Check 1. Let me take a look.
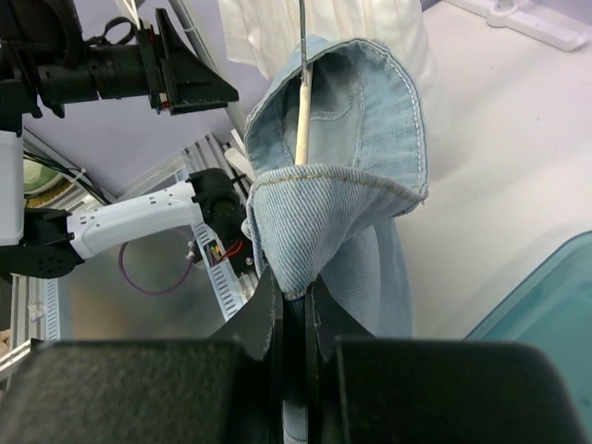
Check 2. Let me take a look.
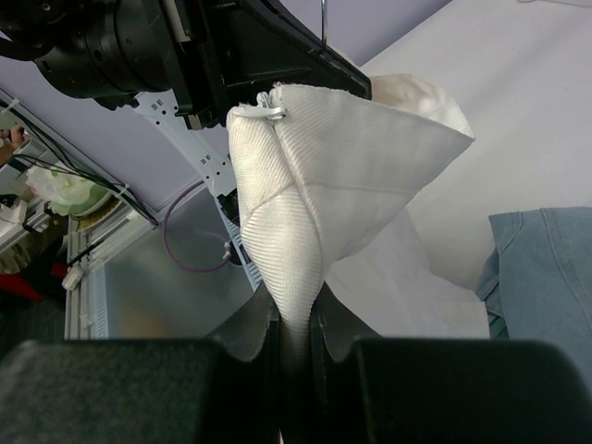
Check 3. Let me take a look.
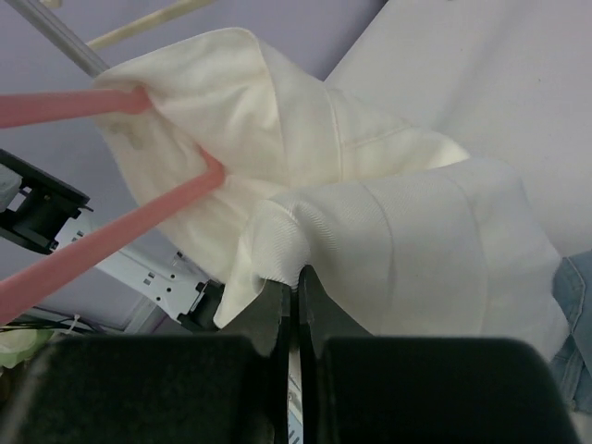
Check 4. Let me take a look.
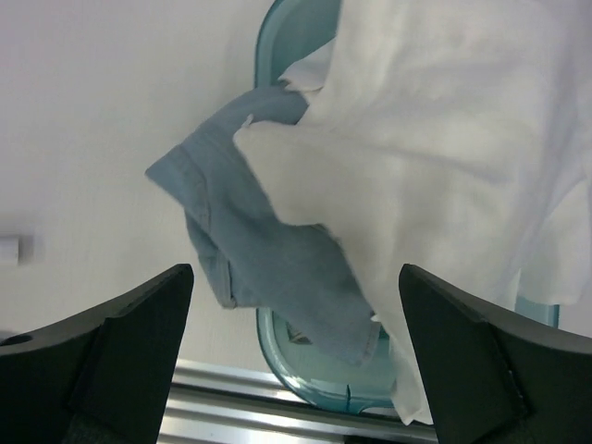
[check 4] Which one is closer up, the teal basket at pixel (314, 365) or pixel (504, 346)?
That would be pixel (504, 346).
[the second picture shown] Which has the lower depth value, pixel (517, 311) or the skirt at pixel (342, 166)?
That's the skirt at pixel (342, 166).
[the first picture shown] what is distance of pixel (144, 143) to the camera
840 mm from the camera.
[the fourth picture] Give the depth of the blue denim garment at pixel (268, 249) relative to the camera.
It's about 268 mm away.
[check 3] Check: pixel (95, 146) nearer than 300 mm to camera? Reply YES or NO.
NO.
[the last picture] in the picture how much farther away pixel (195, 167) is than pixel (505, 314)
My estimate is 179 mm.
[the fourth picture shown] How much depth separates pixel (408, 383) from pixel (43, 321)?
Around 85 mm, I think.
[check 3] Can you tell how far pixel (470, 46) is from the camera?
Around 639 mm.
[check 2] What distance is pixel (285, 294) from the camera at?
Its depth is about 104 mm.
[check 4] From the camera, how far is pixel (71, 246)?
Its depth is about 372 mm.
